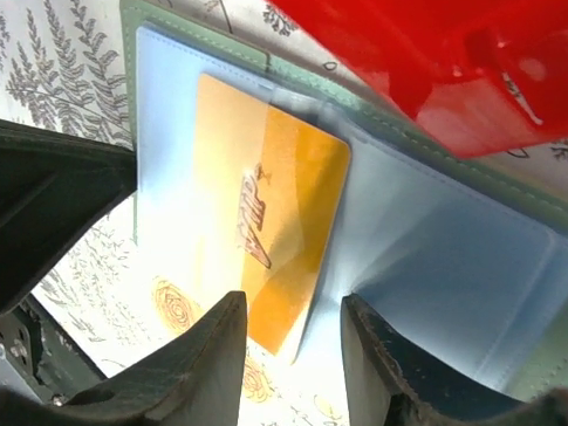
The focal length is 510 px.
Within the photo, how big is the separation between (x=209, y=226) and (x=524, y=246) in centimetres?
10.0

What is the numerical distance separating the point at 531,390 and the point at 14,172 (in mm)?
161

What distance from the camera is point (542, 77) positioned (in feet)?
0.218

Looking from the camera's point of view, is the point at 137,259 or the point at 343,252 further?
the point at 137,259

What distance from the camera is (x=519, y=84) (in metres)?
0.068

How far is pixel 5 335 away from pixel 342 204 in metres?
0.351

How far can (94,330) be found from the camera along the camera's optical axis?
0.971 ft

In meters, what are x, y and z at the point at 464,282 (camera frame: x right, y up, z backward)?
(0.044, -0.017, -0.123)

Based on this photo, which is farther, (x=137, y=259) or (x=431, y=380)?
(x=137, y=259)

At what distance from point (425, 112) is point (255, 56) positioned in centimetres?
7.7

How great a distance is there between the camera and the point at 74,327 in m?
0.314

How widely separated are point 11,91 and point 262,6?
166 millimetres

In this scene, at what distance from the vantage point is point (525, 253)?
11.2 cm

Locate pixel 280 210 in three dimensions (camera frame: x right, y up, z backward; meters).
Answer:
(-0.001, 0.001, -0.149)

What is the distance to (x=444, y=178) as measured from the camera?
0.388ft

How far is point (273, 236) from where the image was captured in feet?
0.509

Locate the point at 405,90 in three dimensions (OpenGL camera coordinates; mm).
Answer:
(17, 17, -70)

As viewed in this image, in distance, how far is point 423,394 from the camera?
0.241 ft

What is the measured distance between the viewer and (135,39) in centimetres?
16.7

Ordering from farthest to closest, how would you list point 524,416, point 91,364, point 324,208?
1. point 91,364
2. point 324,208
3. point 524,416

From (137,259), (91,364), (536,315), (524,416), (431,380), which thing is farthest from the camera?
(91,364)

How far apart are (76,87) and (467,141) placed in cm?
17.8
